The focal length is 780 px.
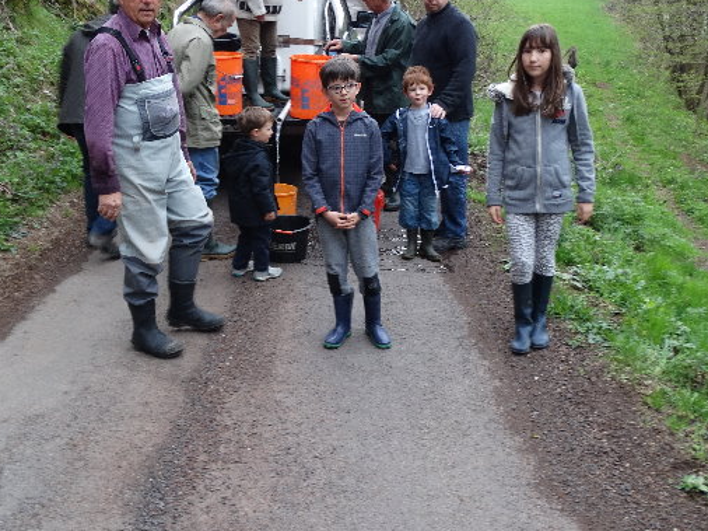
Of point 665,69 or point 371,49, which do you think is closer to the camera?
point 371,49

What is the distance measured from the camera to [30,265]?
6482 mm

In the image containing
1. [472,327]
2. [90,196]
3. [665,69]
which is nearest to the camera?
[472,327]

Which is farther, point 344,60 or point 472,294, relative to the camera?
point 472,294

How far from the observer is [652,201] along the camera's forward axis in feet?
39.4

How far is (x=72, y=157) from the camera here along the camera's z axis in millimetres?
8654

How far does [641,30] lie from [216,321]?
67.8ft

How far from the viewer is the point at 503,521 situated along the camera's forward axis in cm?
364

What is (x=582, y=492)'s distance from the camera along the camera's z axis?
3.90 m

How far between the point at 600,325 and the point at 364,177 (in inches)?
80.4

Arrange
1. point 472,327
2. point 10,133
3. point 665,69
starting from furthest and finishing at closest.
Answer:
1. point 665,69
2. point 10,133
3. point 472,327

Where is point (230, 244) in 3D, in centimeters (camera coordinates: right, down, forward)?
(-116, -20, 723)

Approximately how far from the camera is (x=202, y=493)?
370cm

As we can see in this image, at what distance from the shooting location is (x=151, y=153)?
466 cm

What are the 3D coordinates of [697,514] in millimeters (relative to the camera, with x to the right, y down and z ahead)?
(1586, 1146, 3785)

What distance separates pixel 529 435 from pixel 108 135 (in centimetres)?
290

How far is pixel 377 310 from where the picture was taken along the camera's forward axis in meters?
5.32

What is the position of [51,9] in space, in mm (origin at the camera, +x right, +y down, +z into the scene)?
(-5105, -4310, 12613)

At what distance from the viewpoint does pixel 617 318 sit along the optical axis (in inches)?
234

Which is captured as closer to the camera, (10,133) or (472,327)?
(472,327)

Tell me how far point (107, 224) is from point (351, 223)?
8.96ft

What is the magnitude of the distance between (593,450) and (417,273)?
266cm

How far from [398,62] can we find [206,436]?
14.2 feet
